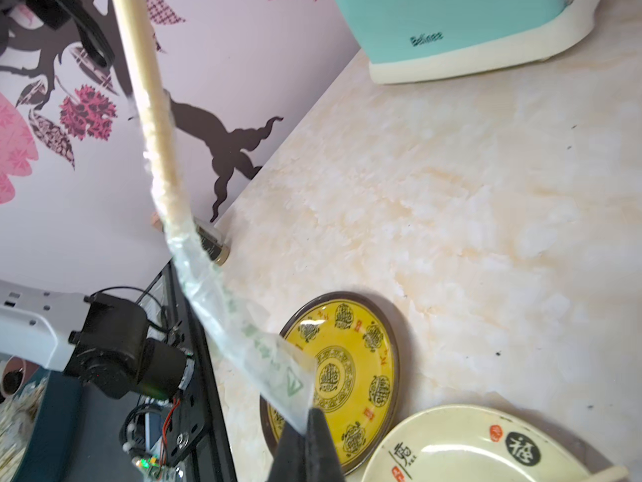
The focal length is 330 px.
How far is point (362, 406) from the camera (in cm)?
27.5
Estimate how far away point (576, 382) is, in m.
0.200
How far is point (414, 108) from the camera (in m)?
0.437
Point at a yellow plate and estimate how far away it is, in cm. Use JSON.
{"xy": [339, 329], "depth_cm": 32.9}
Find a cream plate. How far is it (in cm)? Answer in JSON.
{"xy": [462, 462], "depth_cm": 21.2}
